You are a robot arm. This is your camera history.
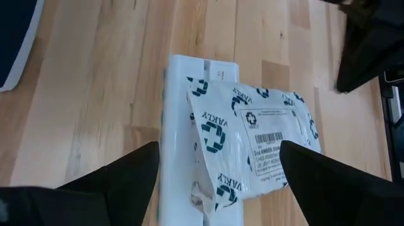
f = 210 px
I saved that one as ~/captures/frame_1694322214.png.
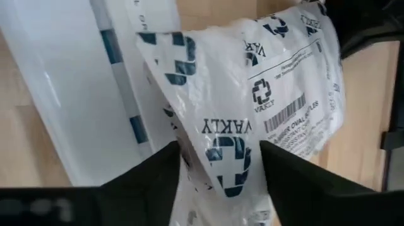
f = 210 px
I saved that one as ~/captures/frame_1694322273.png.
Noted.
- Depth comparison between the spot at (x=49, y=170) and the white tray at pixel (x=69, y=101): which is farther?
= spot at (x=49, y=170)
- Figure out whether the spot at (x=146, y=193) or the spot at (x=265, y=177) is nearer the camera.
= spot at (x=146, y=193)
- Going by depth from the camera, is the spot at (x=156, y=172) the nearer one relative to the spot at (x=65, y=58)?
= Yes.
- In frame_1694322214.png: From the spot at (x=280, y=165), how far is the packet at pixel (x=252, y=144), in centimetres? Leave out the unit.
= 4.3
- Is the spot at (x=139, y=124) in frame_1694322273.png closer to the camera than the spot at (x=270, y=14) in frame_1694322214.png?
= Yes.
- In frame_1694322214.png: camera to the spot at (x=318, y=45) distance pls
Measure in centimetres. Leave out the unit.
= 34.0
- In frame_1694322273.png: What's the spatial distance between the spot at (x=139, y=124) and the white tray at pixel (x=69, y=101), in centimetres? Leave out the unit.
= 3.7
